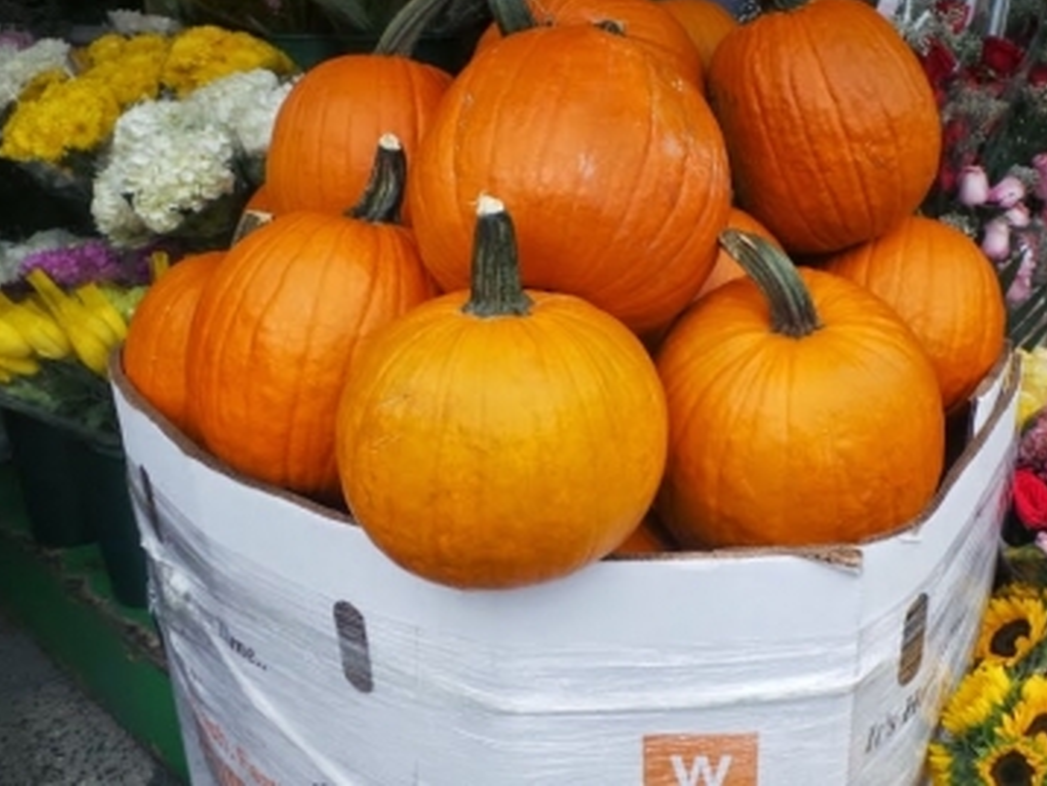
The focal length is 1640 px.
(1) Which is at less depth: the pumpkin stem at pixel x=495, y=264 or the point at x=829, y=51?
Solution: pumpkin stem at pixel x=495, y=264
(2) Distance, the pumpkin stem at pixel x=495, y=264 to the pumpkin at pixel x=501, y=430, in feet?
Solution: 0.5
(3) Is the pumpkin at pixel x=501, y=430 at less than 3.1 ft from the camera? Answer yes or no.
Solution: no
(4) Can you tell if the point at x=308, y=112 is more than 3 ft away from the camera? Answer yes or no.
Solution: yes
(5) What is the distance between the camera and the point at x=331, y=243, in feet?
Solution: 4.9
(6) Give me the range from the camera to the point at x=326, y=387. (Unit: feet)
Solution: 4.9
